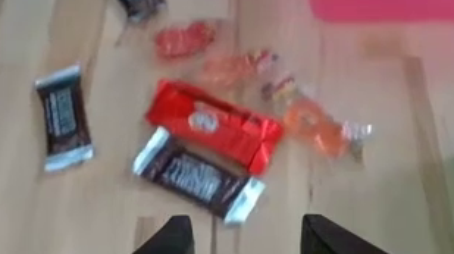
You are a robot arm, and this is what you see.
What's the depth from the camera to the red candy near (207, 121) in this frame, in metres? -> 0.288 m
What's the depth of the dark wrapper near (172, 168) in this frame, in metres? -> 0.283 m
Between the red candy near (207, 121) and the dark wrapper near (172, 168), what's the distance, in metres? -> 0.035 m
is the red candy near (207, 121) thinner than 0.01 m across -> no
